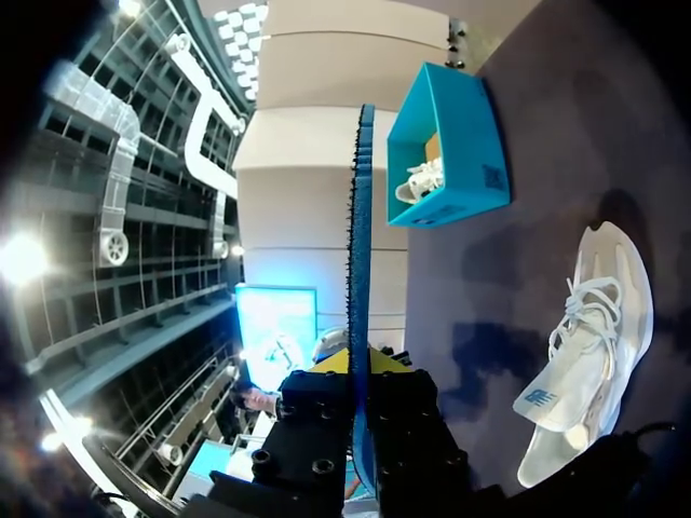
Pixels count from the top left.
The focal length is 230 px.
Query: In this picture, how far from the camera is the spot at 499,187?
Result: 0.318 metres
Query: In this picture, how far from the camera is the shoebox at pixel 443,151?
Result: 0.302 metres
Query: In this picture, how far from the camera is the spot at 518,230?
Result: 0.311 metres
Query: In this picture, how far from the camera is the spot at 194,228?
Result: 5.161 metres
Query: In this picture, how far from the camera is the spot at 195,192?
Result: 4.929 metres
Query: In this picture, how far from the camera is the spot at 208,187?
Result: 5.173 metres
